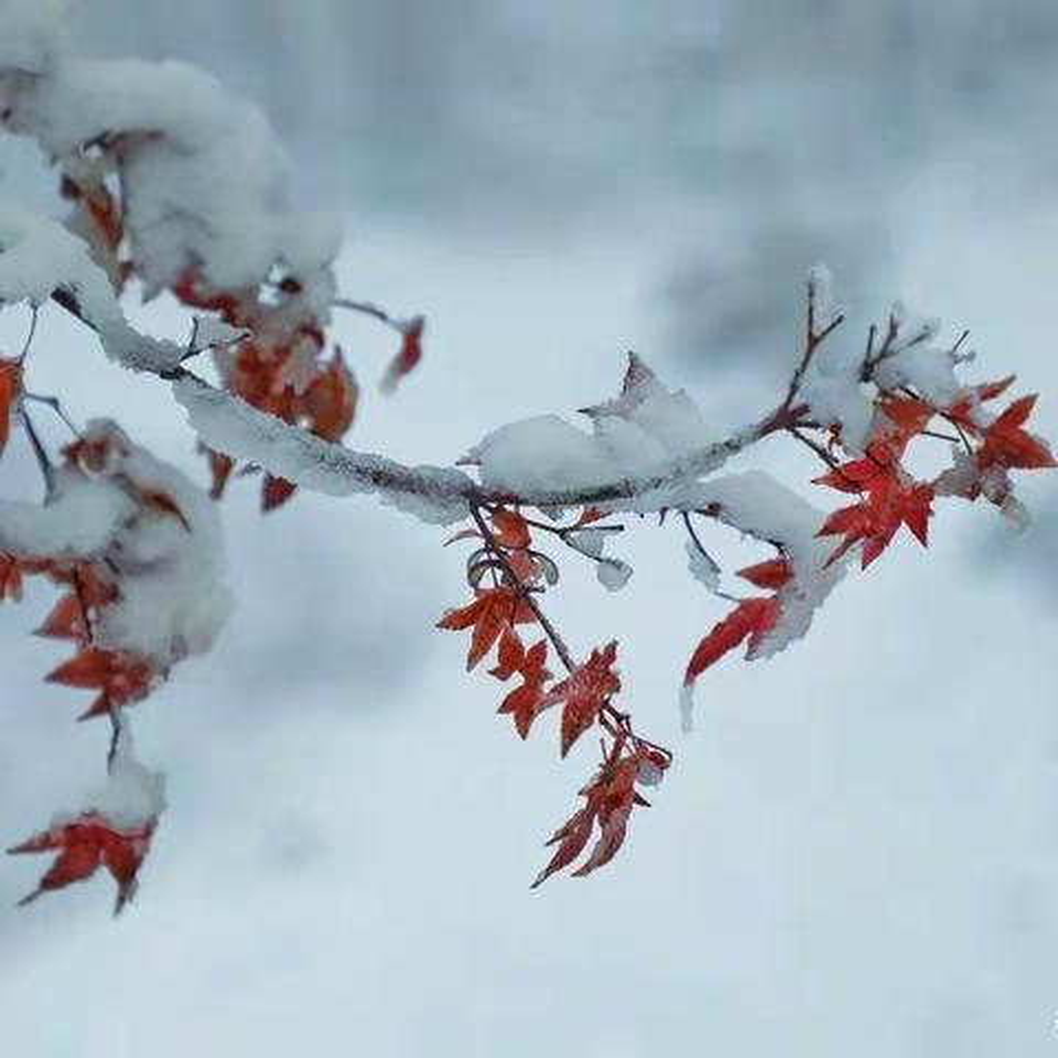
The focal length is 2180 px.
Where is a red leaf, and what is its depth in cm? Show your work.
Position in the image: (91, 854)
Edges: (12, 854), (148, 847)
Apparent size = √((148 - 12)² + (854 - 847)²) = 136 px
Actual size ≈ 5.0 cm
Distance from the camera = focal length × actual size / apparent size = 2180 × 5.0 / 136 = 80.1 cm
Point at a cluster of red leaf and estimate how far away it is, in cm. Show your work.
Position in the image: (545, 688)
Edges: (479, 516), (620, 843)
Apparent size = √((620 - 479)² + (843 - 516)²) = 356 px
Actual size ≈ 11.1 cm
Distance from the camera = focal length × actual size / apparent size = 2180 × 11.1 / 356 = 68.0 cm
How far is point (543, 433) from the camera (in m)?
0.628
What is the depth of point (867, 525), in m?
0.631
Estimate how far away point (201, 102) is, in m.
0.824
